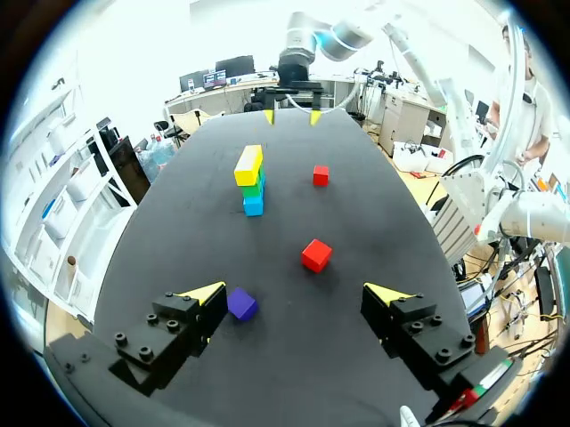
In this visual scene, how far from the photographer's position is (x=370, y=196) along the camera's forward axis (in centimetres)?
36.7

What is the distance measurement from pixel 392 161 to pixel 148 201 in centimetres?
221.6

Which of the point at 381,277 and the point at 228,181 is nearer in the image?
the point at 381,277

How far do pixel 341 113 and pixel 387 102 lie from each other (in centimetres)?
154.0

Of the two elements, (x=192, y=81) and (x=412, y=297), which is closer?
(x=412, y=297)

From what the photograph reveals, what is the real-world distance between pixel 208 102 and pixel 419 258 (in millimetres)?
3279

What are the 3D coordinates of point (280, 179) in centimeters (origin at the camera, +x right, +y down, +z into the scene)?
(-3.0, -8.5, 40.9)

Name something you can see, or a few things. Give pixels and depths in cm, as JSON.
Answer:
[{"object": "purple cube", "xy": [241, 305], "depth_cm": 20.3}]

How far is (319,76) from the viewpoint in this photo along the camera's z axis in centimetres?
208.0

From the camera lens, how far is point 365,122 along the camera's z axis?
2.447 m

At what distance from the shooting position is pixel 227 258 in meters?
0.279

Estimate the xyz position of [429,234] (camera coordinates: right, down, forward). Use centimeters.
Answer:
(26.3, 3.3, 29.3)

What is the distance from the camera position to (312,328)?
0.677 ft

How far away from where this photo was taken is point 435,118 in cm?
164.9

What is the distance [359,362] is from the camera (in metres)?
0.169

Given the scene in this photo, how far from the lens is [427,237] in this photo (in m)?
0.289

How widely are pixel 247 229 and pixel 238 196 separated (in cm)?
9.5

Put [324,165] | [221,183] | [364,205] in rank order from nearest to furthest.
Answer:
1. [364,205]
2. [221,183]
3. [324,165]
